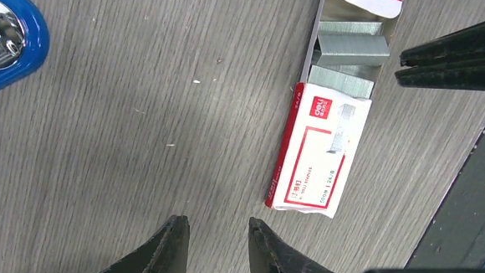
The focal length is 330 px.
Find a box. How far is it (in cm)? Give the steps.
Location: (332, 102)
Edge pixels: (294, 90), (368, 111)
Span in pixels = √((368 - 294)² + (111 - 90)²) = 77 px
True span ≈ 4.1 cm
Depth = focal length × true span / span in pixels = 330 × 4.1 / 77 = 17.6 cm
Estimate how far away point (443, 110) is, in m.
0.189
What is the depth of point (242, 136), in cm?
17.6
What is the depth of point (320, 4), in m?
0.160
